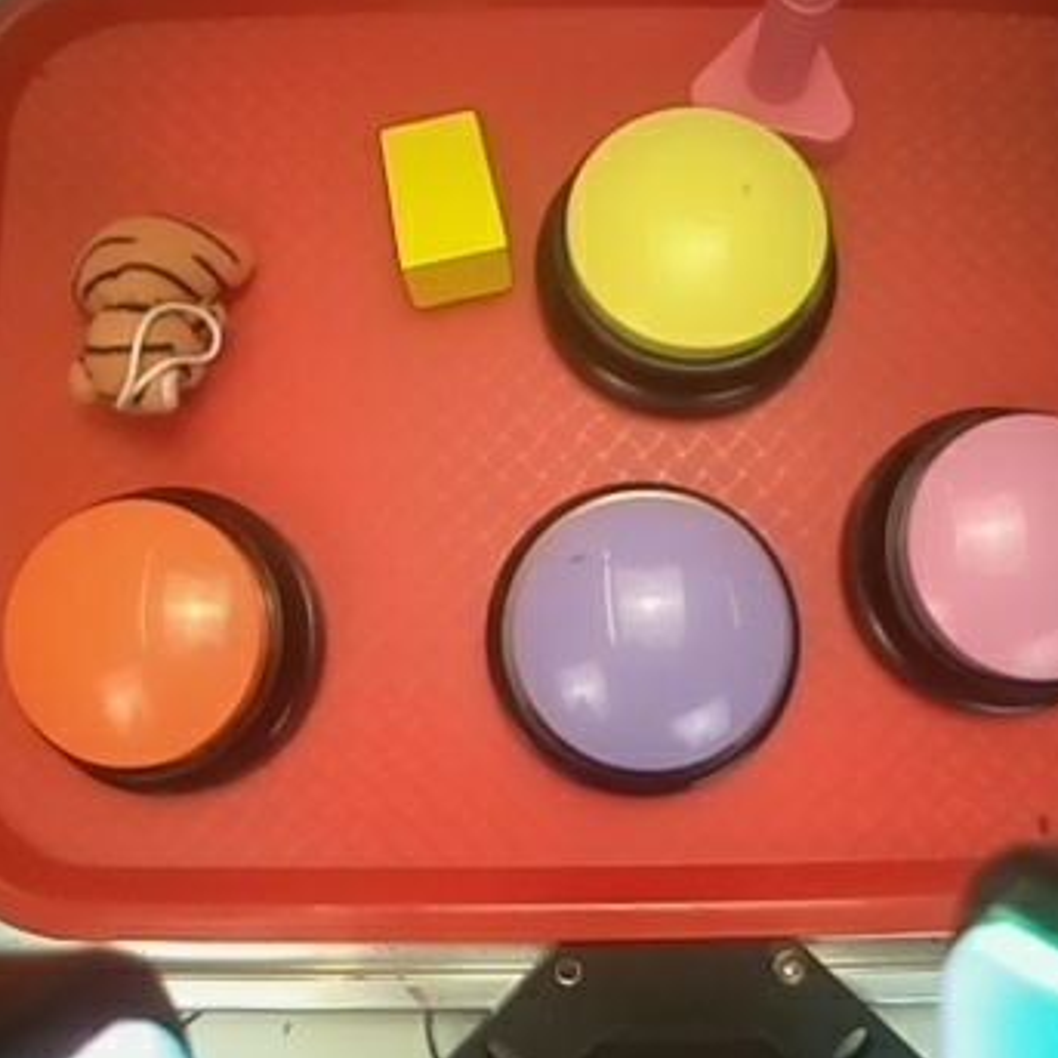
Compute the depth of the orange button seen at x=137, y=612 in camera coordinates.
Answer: roughly 25.7 centimeters
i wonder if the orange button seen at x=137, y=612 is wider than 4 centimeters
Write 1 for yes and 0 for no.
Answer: 1
